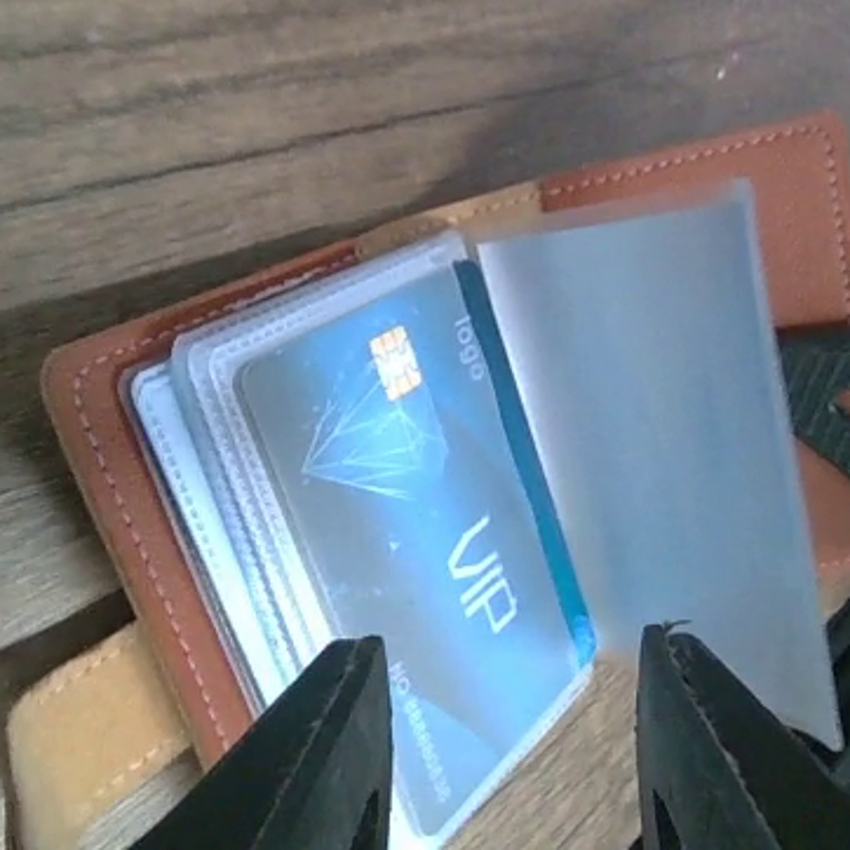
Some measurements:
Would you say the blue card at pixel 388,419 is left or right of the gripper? Left.
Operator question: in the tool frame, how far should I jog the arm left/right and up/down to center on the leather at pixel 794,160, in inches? 2.1 inches right, then 1.2 inches up.
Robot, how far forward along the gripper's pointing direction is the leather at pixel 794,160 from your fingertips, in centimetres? 10.2 centimetres.
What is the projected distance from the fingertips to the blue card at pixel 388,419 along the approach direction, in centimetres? 6.0 centimetres.
